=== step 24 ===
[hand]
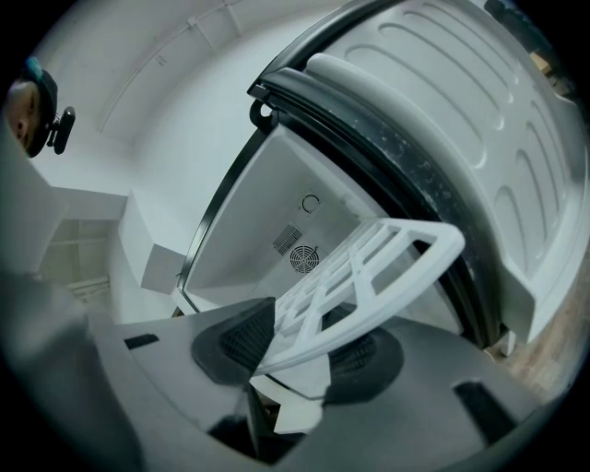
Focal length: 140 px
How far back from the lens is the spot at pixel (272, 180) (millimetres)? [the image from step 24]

~204 millimeters

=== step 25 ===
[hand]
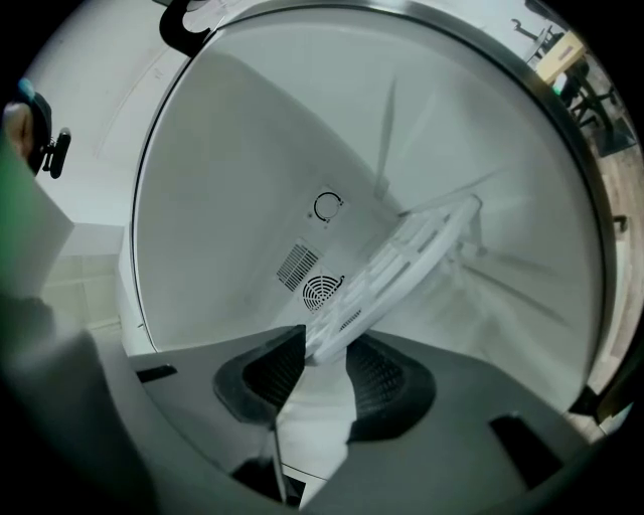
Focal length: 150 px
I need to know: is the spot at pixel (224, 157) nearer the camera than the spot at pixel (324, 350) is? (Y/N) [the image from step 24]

N

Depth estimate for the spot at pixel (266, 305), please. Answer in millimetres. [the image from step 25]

~306 millimeters

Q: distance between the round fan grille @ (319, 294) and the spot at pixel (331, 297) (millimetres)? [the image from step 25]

~22 millimeters

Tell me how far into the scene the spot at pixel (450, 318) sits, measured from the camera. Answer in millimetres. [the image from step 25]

~195 millimeters

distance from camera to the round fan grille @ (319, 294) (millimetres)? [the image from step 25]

~256 millimeters

